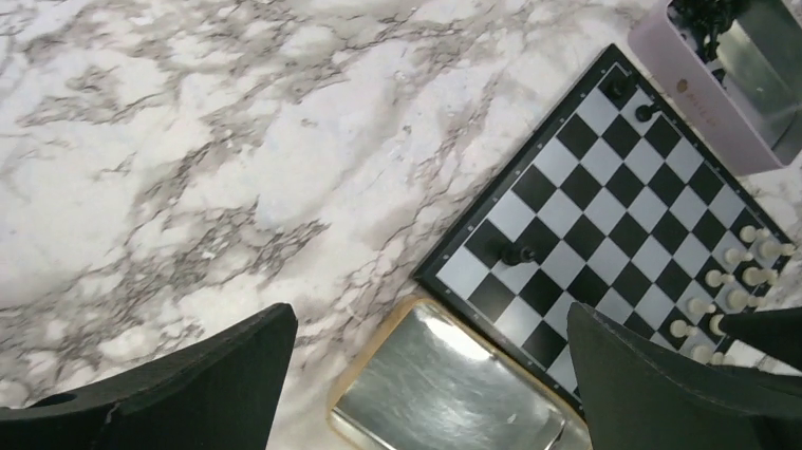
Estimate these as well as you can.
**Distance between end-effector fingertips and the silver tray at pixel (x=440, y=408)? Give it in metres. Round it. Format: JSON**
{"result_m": 0.25}

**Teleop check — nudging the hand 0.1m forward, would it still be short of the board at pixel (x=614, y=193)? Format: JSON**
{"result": true}

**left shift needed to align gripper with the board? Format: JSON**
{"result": false}

